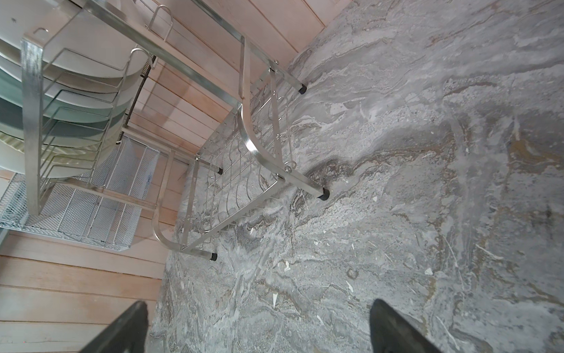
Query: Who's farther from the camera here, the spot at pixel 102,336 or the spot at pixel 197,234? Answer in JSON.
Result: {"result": "spot at pixel 197,234"}
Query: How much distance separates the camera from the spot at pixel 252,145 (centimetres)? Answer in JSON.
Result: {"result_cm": 26.1}
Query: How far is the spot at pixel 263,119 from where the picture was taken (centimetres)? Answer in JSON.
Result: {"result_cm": 55.6}
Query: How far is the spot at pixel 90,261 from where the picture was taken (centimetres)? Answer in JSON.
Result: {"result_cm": 64.4}
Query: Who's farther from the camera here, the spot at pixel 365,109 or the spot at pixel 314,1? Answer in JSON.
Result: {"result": "spot at pixel 314,1"}
